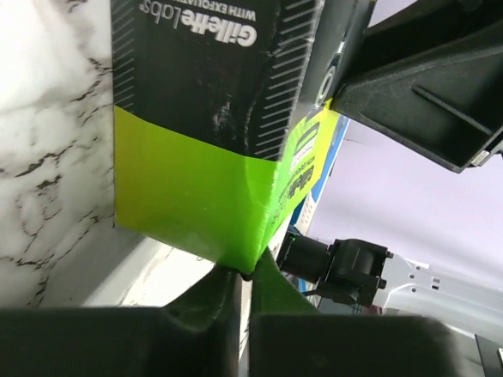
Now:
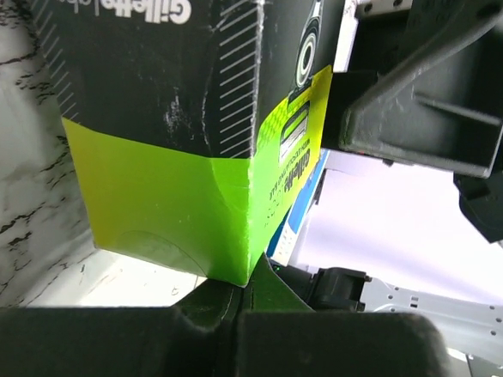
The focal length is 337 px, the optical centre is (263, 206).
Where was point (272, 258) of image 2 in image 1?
[295, 225]
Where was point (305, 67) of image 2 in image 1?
moved
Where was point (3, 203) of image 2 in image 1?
[31, 135]
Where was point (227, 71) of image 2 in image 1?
moved
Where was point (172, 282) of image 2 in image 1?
hidden
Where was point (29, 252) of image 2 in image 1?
[59, 199]
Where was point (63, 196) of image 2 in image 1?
[95, 135]
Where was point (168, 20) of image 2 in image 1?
moved
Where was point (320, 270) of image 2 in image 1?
[336, 241]
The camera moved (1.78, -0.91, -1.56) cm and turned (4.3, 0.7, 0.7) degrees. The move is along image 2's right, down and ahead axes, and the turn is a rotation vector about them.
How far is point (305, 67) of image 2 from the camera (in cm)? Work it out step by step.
In image 1: it moved, so can't triangulate
Estimated depth: about 9.8 cm
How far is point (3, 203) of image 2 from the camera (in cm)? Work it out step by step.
In image 1: (31, 135)
Lens distortion: small
With the camera's turn undone = (31, 135) rotated by (-4.3, -0.7, -0.7) degrees = (27, 163)
Shift in y = 163 - 203 = -40 px
Pixels from centre = 163 - 206 = -43 px
Depth = (focal length * move down - pixels from centre * move ahead) / shift = (337 * (-0.91) - (-43) * (-1.56)) / (-40) = (-306.67 - 67.08) / (-40) = -373.75 / (-40) = 9.3 cm
